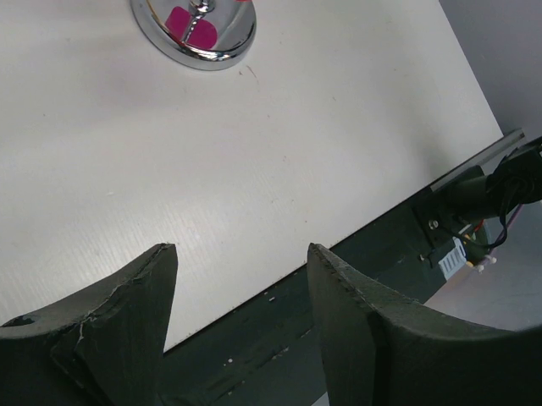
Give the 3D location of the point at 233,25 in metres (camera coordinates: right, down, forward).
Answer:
(-0.045, -0.207, 0.426)

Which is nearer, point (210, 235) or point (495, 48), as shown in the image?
point (210, 235)

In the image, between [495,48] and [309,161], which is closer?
[309,161]

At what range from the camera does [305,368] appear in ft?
1.28

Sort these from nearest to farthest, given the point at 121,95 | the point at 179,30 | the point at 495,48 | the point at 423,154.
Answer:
the point at 121,95 < the point at 179,30 < the point at 423,154 < the point at 495,48

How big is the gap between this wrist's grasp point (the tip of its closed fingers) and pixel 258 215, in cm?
25.7

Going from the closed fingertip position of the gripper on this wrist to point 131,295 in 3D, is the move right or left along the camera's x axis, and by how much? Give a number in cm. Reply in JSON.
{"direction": "left", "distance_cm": 2.3}

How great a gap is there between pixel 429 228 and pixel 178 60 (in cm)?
40.8

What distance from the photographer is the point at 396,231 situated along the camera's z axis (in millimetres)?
511

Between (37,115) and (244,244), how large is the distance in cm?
23.0

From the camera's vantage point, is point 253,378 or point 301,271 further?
point 301,271

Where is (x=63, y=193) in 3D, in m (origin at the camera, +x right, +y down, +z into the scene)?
(-0.182, -0.009, 0.309)

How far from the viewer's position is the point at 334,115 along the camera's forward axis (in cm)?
50.0

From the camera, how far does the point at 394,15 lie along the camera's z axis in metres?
0.63

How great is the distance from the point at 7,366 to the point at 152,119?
1.143 ft

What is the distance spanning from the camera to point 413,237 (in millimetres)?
526

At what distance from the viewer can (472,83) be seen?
712 millimetres

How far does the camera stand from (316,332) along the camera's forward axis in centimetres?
40.9

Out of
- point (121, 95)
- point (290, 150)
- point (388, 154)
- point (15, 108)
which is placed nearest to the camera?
point (15, 108)

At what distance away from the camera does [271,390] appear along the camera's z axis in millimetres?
367

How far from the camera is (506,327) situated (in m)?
0.59

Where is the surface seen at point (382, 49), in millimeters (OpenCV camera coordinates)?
(174, -241, 589)

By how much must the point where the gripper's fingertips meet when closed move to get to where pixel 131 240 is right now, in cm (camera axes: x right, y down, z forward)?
(-11.6, 1.5, 18.1)

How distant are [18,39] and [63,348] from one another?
37.0cm

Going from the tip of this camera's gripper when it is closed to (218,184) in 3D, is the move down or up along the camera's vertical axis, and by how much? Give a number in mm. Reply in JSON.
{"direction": "up", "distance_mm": 39}

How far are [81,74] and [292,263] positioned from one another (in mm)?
290

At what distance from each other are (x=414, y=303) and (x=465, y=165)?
626 mm
